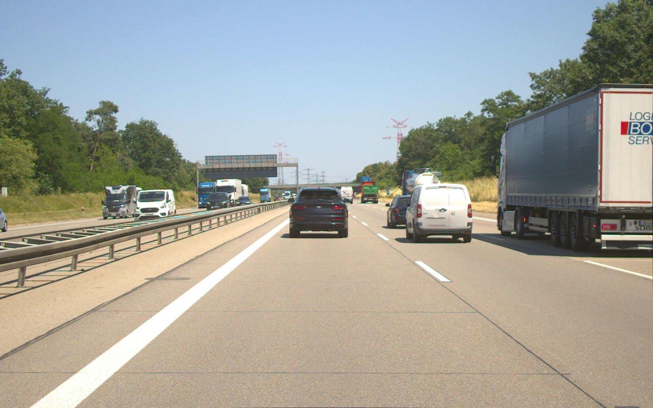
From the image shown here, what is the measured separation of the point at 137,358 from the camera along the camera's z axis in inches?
421

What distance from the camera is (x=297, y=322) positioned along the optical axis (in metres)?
13.7

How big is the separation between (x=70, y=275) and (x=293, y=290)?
5.45 m

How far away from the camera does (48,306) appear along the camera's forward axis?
15.7 m

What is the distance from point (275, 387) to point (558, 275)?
13749 millimetres

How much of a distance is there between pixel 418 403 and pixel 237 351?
9.99ft

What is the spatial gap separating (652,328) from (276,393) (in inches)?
237

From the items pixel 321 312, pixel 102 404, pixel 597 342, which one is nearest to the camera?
pixel 102 404

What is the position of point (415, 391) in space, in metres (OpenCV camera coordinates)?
(0.70, 1.47, 9.02)

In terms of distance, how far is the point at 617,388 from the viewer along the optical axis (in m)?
9.30

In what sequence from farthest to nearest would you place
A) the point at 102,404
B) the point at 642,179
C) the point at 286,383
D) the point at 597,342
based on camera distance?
the point at 642,179 → the point at 597,342 → the point at 286,383 → the point at 102,404

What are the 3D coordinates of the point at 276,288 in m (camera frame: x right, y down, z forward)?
(-0.76, 1.41, 18.66)

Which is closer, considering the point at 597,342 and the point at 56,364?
the point at 56,364

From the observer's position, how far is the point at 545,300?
16761 millimetres

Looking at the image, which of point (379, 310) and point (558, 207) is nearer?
point (379, 310)

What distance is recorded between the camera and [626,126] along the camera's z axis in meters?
26.0

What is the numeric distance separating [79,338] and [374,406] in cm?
470

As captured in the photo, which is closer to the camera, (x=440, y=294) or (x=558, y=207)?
(x=440, y=294)

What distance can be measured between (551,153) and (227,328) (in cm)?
2265

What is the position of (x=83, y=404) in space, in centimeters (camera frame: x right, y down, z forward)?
(-175, 148, 844)

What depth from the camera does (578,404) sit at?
8.58 meters

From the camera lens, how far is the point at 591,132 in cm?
2932

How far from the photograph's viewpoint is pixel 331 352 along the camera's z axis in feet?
36.8
